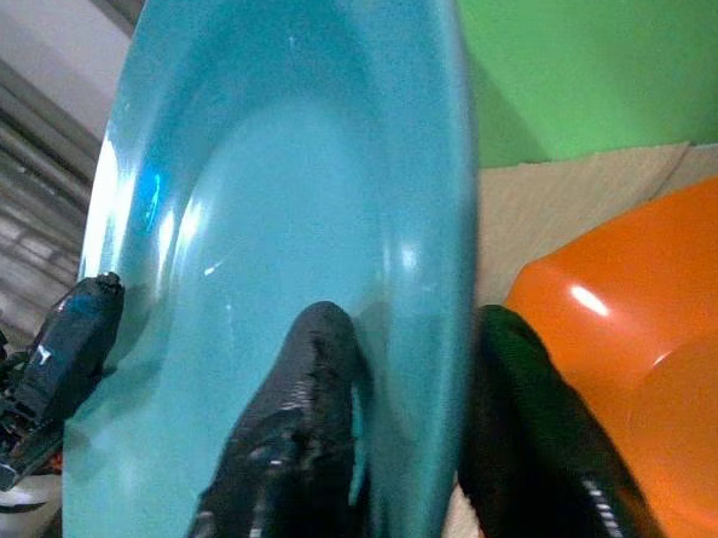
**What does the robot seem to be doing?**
It seems to be gripping a plate by its rim to move it.

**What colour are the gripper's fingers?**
Black

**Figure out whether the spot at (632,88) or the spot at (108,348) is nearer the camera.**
The spot at (108,348).

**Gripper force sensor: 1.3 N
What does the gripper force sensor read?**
1.3 N

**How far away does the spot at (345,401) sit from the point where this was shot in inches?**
3 inches.

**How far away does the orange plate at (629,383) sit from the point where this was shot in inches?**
10 inches.

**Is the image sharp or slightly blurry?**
Slightly blurry

